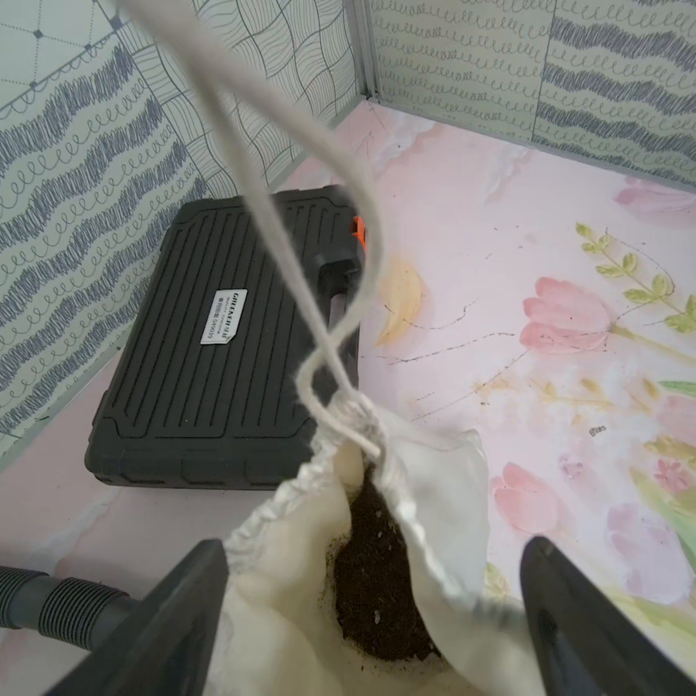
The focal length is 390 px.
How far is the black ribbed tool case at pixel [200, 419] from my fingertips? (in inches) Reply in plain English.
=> Measured at the fingertips, my distance to the black ribbed tool case is 13.8 in.
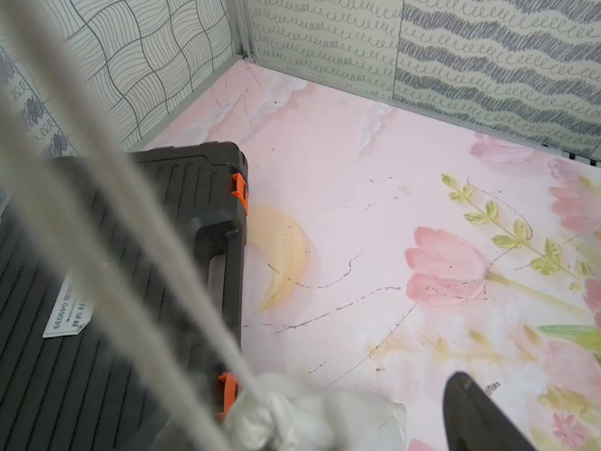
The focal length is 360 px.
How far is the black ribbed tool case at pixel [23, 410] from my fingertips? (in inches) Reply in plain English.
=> Measured at the fingertips, my distance to the black ribbed tool case is 13.4 in.
